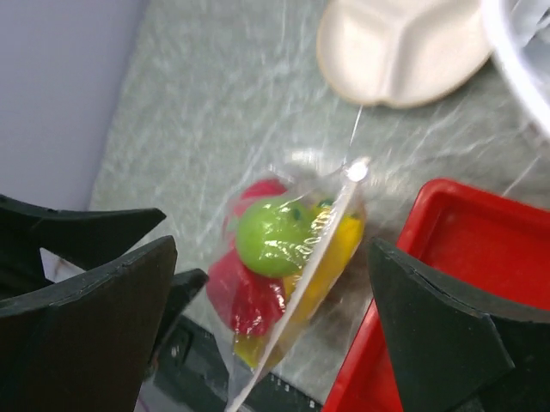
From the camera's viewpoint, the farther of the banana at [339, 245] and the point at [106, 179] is the point at [106, 179].
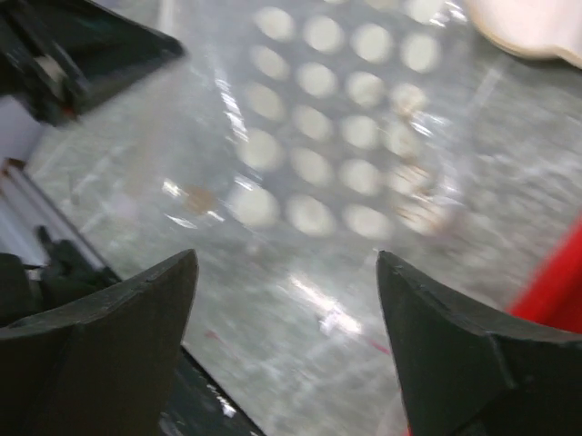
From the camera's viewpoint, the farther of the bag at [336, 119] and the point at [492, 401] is the bag at [336, 119].
